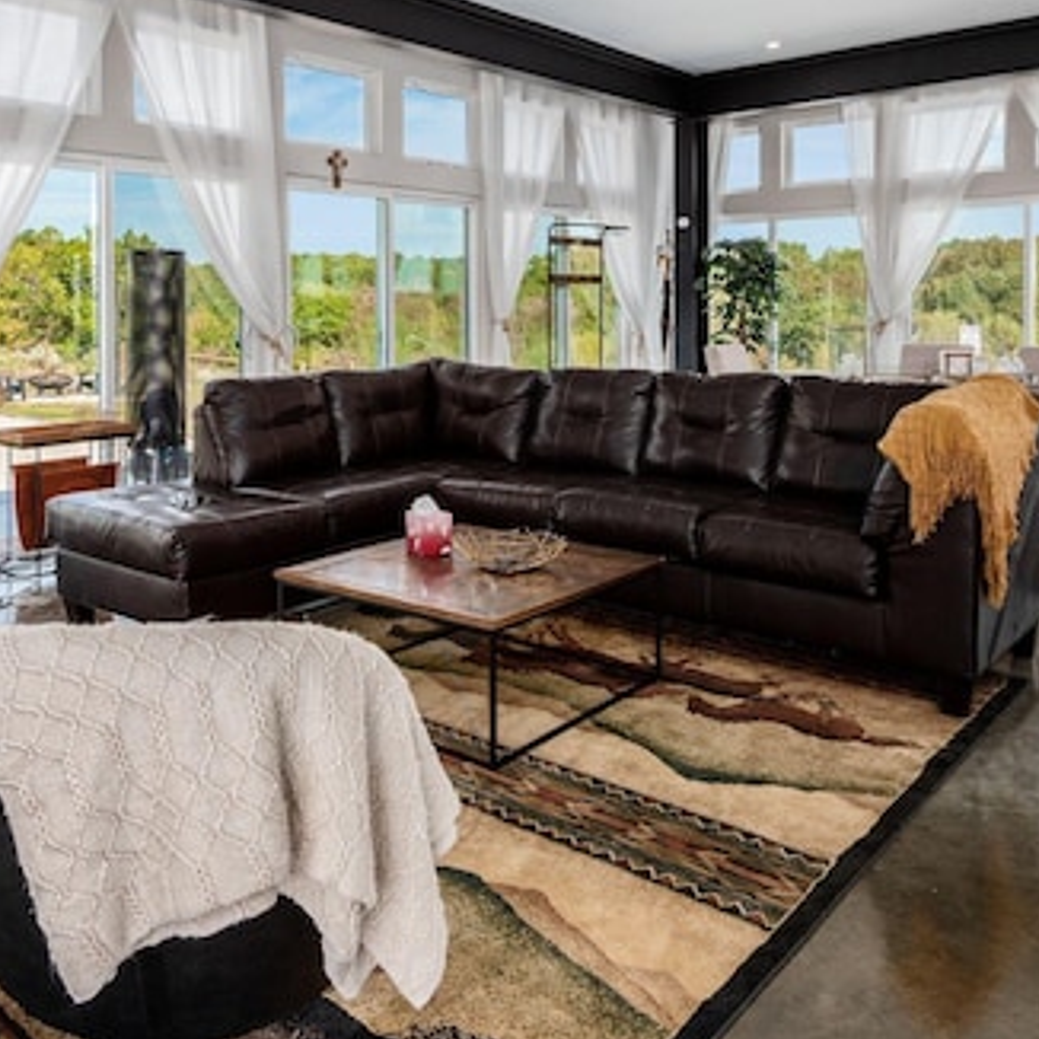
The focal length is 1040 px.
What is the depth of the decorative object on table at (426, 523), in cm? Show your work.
Edges: (428, 495), (428, 559)
Physical size ~ 21.3 cm
Apparent size = 559 - 495 = 64 px
Distance from the camera = focal length * physical size / apparent size = 1040 * 21.3 / 64 = 346.1 cm
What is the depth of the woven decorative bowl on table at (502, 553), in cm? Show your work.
Edges: (451, 541), (567, 548)
Physical size ~ 36.9 cm
Apparent size = sqrt((567 - 451)**2 + (548 - 541)**2) = 116 px
Distance from the camera = focal length * physical size / apparent size = 1040 * 36.9 / 116 = 330.8 cm
